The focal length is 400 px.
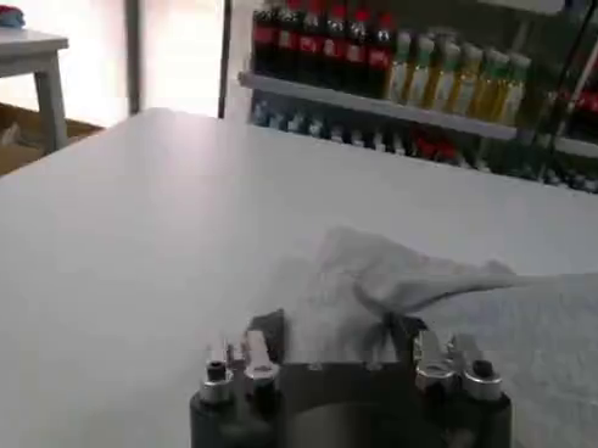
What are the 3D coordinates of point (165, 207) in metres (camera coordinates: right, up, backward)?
(-0.109, 0.013, -0.331)

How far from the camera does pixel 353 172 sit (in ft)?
1.534

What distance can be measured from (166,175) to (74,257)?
14.4cm

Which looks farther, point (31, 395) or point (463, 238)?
point (463, 238)

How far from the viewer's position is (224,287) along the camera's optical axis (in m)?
0.255

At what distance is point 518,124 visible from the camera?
1224 mm

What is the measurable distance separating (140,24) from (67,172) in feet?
5.840

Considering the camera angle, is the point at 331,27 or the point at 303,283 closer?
the point at 303,283

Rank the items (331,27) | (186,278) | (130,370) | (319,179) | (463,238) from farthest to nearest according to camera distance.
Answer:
(331,27) > (319,179) > (463,238) > (186,278) > (130,370)

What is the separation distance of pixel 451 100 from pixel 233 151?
983 mm

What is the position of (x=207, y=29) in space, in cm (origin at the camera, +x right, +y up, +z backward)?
(-40.8, 87.1, -182.1)

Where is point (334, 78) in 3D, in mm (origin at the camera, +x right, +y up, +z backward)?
(113, 459, -1270)

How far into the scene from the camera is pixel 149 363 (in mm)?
197

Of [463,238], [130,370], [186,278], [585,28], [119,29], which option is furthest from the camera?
[119,29]

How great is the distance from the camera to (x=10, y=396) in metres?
0.172

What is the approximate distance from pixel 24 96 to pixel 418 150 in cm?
198.7

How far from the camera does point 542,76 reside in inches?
44.77

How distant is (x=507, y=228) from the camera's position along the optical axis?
0.402m

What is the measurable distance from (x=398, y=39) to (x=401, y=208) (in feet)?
3.203

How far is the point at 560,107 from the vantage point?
3.554ft

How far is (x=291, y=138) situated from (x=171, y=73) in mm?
1624

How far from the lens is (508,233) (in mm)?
394

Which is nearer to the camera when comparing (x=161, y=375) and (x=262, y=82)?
(x=161, y=375)
